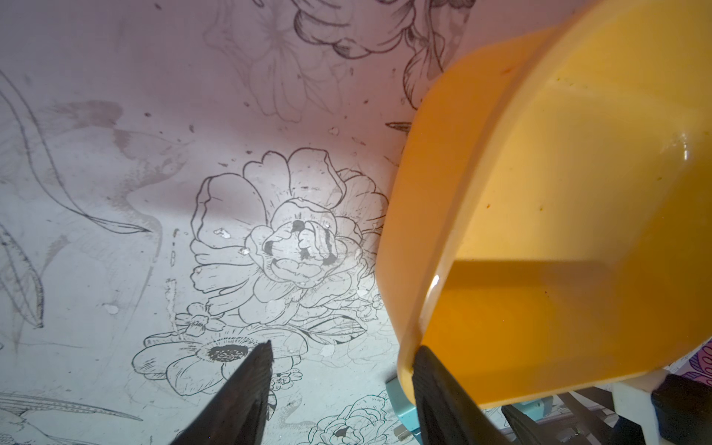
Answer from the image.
Question: Between the point at x=166, y=350 and the point at x=507, y=214, which is at greater depth? Tell me briefly.
Answer: The point at x=507, y=214 is further away.

Question: Tell me how far into the scene the point at x=85, y=42 sits, measured from the camera. No need to be exact. Tell me briefly.
Answer: 8 centimetres.

Question: What's the depth to the point at x=230, y=212? No need to be exact. Tell me briefly.
Answer: Maybe 12 centimetres.

